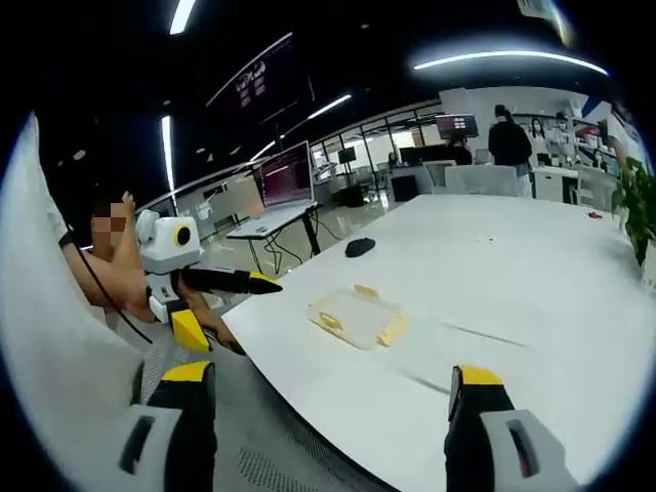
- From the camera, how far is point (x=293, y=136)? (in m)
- approximately 5.23 m
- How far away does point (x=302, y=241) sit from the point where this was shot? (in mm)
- approximately 3725 mm
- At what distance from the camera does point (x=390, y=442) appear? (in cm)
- approximately 17 cm
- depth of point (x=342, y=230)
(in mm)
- approximately 3777 mm
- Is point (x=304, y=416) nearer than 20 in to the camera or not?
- yes
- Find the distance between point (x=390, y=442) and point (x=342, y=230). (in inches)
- approximately 145 in
